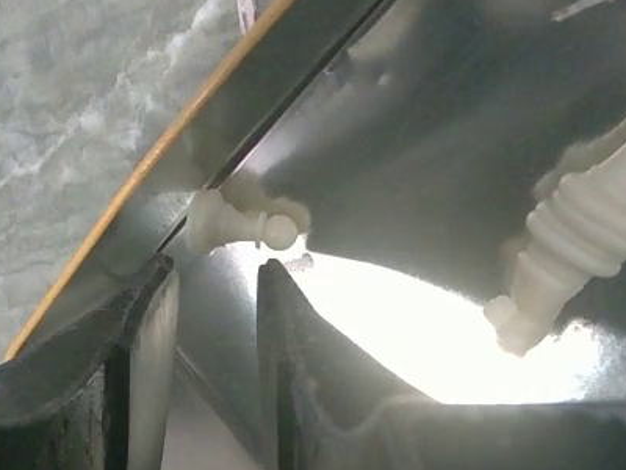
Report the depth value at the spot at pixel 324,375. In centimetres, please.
8.4 centimeters.
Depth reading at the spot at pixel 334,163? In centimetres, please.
15.1 centimeters.
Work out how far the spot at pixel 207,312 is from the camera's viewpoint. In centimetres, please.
18.0 centimeters.
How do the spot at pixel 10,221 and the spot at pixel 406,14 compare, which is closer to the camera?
The spot at pixel 406,14.
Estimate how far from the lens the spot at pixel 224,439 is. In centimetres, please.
19.5 centimeters.
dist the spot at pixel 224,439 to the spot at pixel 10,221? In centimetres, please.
9.4 centimeters.
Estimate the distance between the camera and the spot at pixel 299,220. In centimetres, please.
15.9 centimeters.
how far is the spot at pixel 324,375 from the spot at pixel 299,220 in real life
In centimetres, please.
7.8 centimeters.
